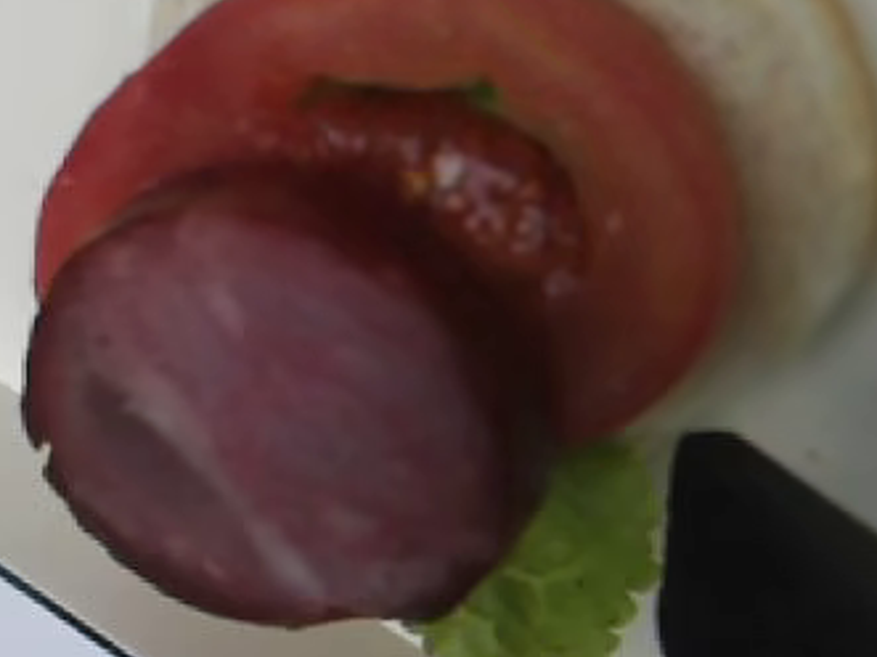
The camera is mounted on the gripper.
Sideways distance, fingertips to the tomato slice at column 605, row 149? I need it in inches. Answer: 1.3 inches to the right.
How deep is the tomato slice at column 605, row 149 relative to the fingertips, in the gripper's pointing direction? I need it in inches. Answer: 0.6 inches.
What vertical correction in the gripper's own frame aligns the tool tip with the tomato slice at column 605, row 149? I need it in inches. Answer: 1.3 inches up.
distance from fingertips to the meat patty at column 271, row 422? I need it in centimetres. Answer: 1.8 centimetres.
